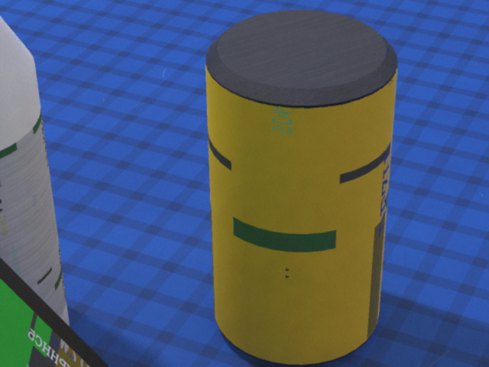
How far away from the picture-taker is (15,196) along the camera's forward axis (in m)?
0.38

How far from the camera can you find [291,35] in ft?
1.27

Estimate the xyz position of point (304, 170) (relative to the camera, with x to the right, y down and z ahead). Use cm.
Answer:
(2.0, -0.4, 37.1)

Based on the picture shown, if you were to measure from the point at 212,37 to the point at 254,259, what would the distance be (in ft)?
0.93

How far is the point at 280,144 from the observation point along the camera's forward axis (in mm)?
366

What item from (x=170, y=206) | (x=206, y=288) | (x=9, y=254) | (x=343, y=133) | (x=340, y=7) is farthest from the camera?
(x=340, y=7)

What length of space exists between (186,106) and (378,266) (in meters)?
0.20

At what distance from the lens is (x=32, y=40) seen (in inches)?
25.73

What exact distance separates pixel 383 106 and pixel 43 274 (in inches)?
5.45

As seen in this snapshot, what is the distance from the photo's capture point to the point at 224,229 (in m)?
0.40

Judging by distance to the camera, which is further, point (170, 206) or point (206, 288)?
point (170, 206)

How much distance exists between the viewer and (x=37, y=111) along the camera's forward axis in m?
0.38

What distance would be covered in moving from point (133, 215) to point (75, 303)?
64 mm

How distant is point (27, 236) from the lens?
1.286 feet

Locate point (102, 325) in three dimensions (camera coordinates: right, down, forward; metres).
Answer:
(-0.057, 0.057, 0.447)

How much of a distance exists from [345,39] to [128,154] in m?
0.19

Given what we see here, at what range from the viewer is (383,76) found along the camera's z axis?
36.9 cm

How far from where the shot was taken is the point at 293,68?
1.210 ft

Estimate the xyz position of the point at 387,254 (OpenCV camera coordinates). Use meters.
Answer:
(0.062, 0.031, 0.483)

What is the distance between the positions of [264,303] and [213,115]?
74 mm

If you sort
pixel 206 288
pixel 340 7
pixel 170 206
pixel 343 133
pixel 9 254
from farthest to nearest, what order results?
pixel 340 7 → pixel 170 206 → pixel 206 288 → pixel 9 254 → pixel 343 133
